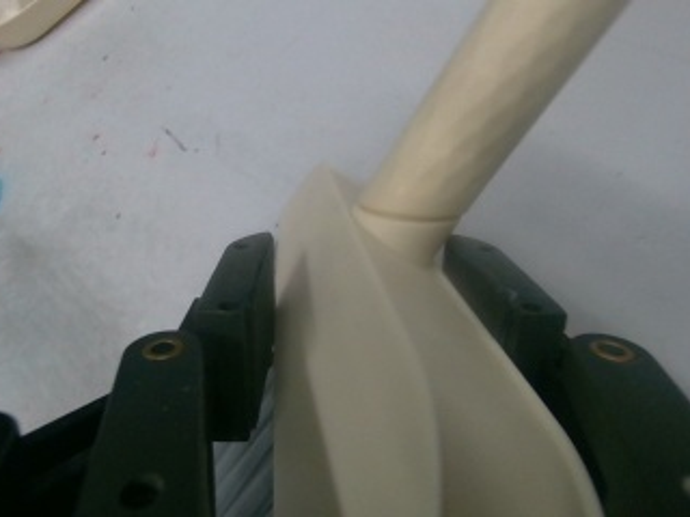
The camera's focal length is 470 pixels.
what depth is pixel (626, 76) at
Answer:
18.3 centimeters.
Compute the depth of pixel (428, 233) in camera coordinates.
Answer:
The depth is 9.9 centimeters.
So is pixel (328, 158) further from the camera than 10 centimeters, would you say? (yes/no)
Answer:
Yes
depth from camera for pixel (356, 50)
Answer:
It's roughly 22.4 centimeters from the lens.
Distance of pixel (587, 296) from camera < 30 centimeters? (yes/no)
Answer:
Yes
